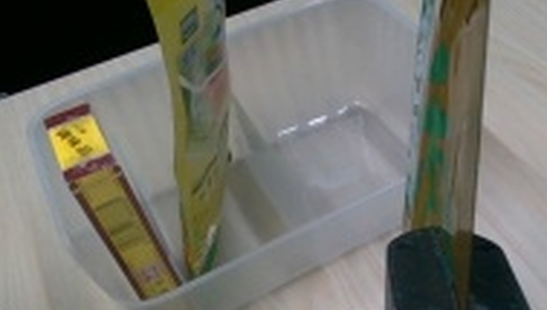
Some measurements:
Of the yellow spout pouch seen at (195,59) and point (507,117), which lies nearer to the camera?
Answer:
yellow spout pouch seen at (195,59)
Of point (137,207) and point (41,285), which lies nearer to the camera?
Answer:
point (137,207)
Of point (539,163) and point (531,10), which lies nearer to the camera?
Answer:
point (539,163)
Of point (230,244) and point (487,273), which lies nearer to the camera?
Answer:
point (487,273)
